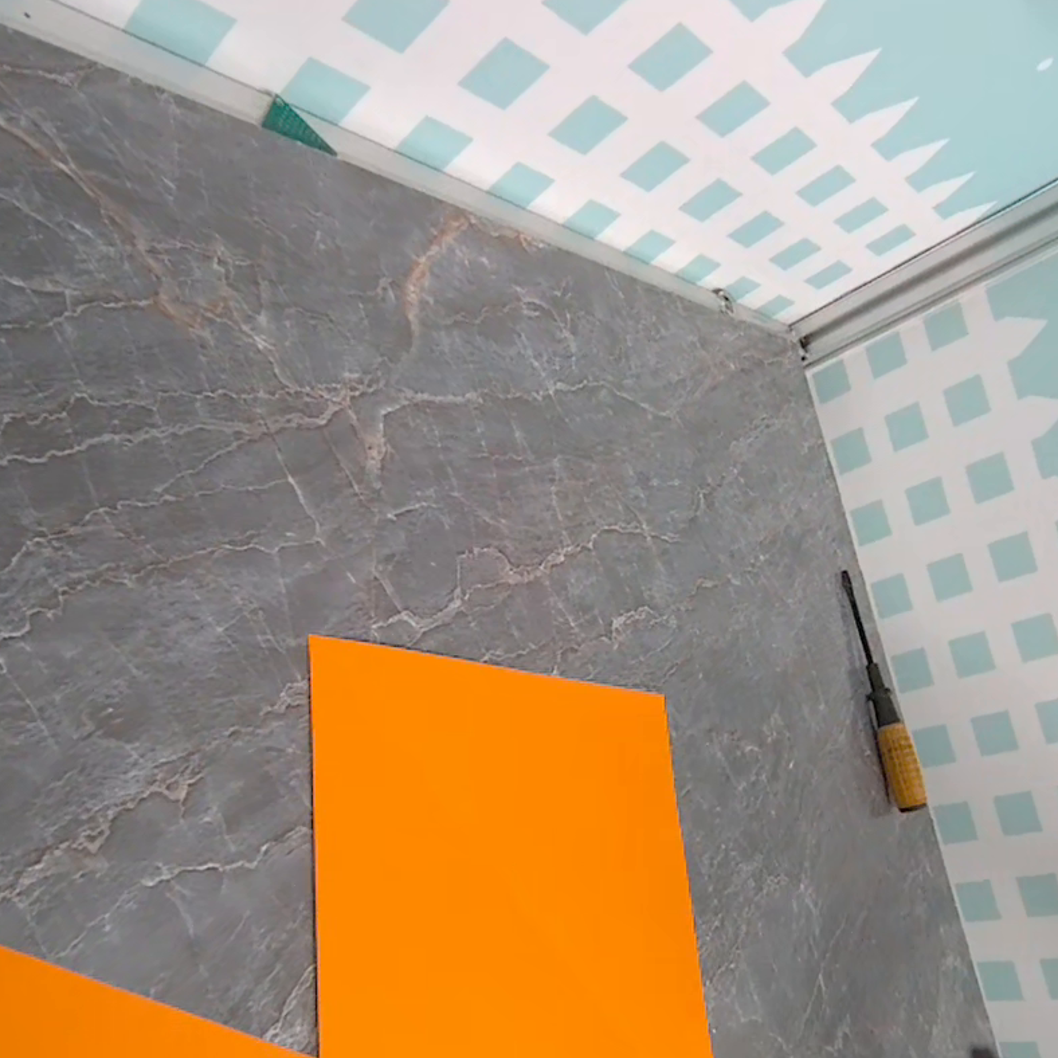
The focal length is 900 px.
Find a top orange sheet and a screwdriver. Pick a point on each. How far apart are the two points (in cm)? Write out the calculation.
Top orange sheet: at (506, 939), depth ≈ 31.4 cm
Screwdriver: at (900, 760), depth ≈ 60.5 cm
Difference in the image plane ≈ 23.1 cm
Depth difference = 60.5 - 31.4 = 29.1 cm
Distance = sqrt(difference in the image plane^2 + depth difference^2) = sqrt(23.1^2 + 29.1^2) = 37.2 cm
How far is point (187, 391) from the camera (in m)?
0.271
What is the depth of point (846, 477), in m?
0.772
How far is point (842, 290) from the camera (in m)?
0.717
